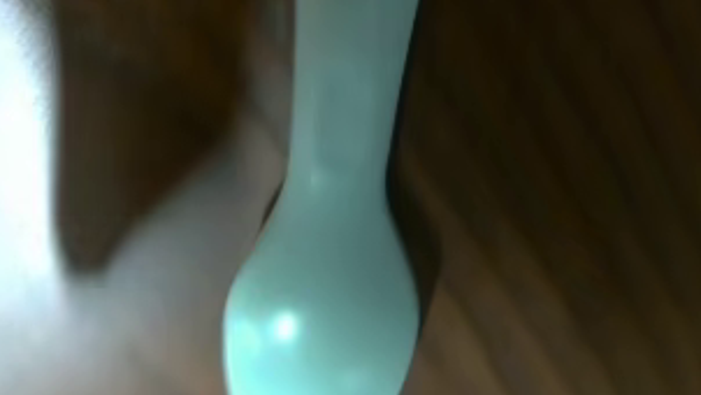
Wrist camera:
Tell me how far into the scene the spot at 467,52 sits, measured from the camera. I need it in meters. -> 0.094 m
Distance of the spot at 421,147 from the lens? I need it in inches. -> 4.0 in
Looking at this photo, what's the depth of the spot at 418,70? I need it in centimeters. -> 9.5 cm
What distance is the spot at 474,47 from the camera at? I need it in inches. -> 3.7 in
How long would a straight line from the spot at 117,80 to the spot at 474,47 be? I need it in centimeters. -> 4.5 cm
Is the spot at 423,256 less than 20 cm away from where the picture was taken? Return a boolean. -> true
